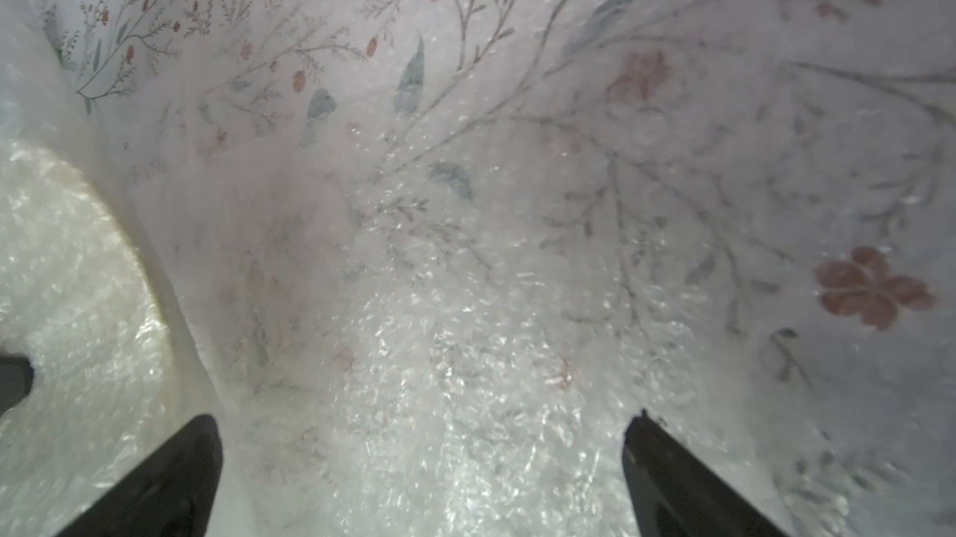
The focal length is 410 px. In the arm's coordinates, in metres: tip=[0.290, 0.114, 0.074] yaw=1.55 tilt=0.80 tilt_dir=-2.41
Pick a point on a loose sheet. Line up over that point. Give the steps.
Loose sheet: pixel (477, 357)
Where the gripper would land: (528, 376)
Gap right in the picture ≈ -0.020 m
Gap up in the picture ≈ 0.004 m
Picture right, in the arm's axes = (cos(yaw), sin(yaw)) = (cos(1.55), sin(1.55)) = (0.021, 1.000)
Picture up, in the arm's axes = (-sin(yaw), cos(yaw)) = (-1.000, 0.021)
Move = gap right × picture right + gap up × picture up = -0.020 × (0.021, 1.000) + 0.004 × (-1.000, 0.021) = (-0.004, -0.020) m
Target = tip + move = (0.290, 0.114) + (-0.004, -0.020) = (0.286, 0.094) m
Length of the move = √((-0.004)² + (-0.020)²) = 0.02040 m
Lined up to begin with (within 0.02 m)? 0.02040 ≥ 0.02, so no
